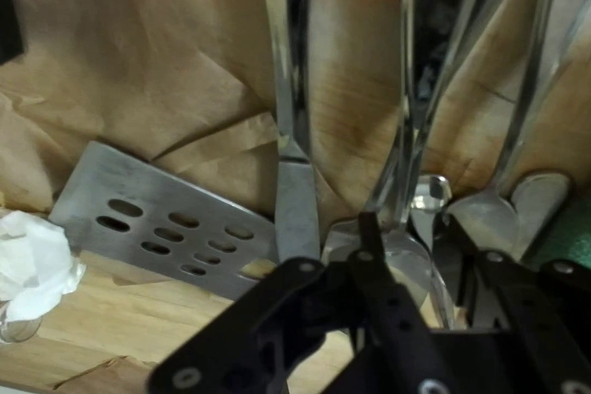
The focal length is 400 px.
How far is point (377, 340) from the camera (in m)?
0.084
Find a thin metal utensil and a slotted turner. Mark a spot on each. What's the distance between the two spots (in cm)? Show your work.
Thin metal utensil: at (540, 192), depth ≈ 16.3 cm
Slotted turner: at (137, 216), depth ≈ 19.2 cm
Offset in the image plane ≈ 17.8 cm
Depth offset = 19.2 − 16.3 = 2.9 cm
Straight-line distance = √(offset in the image plane² + depth offset²) = √(17.8² + 2.9²) = 18.0 cm
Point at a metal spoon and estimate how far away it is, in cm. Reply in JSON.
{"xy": [485, 214], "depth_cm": 16.9}
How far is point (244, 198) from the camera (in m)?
0.188
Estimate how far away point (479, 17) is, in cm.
11.8
